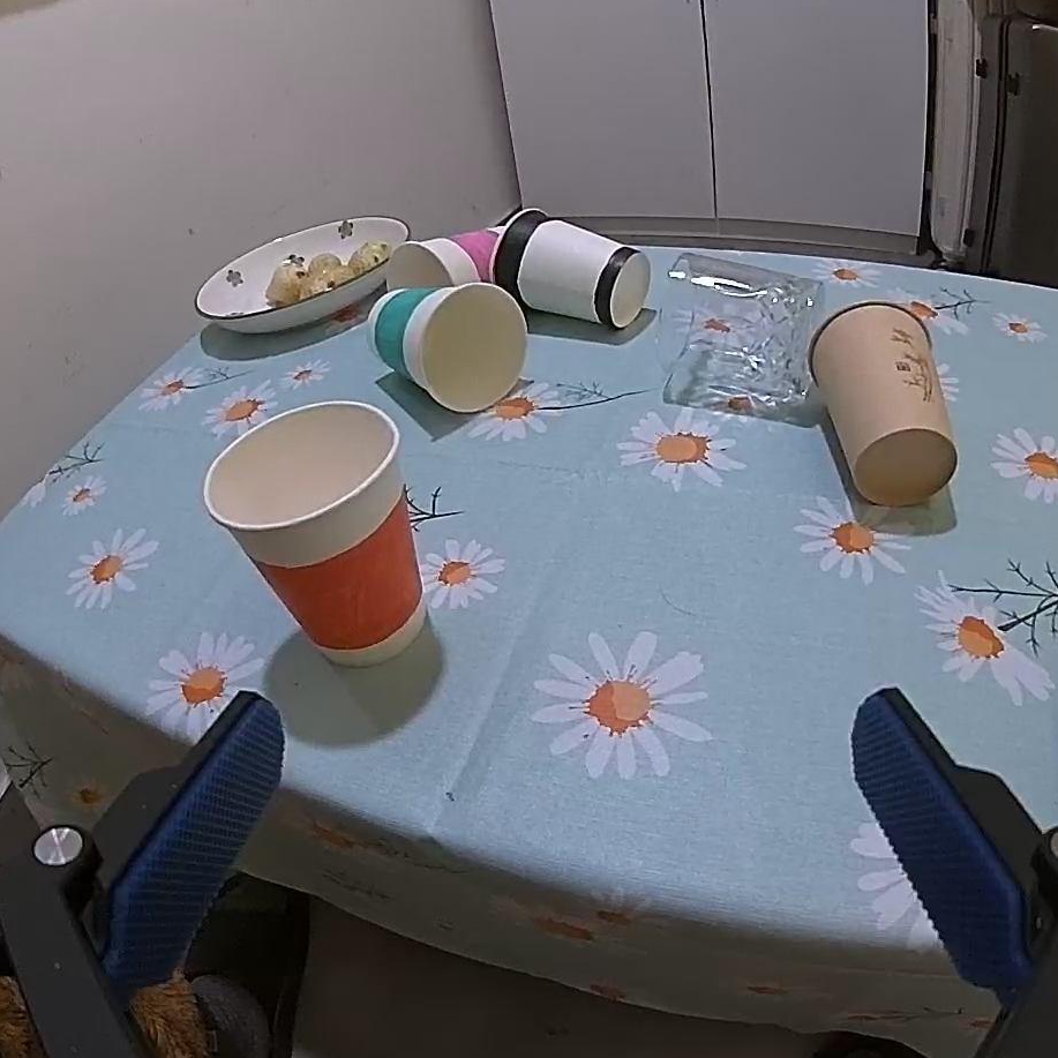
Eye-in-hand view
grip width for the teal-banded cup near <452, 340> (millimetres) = 89
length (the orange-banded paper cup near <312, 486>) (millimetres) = 105
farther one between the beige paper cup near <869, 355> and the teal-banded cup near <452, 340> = teal-banded cup
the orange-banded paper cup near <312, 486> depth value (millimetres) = 273
